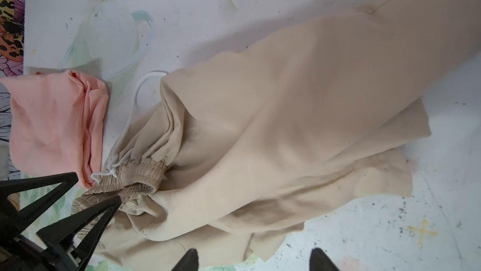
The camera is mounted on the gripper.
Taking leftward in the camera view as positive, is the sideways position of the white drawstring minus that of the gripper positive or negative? positive
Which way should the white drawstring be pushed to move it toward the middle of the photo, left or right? right
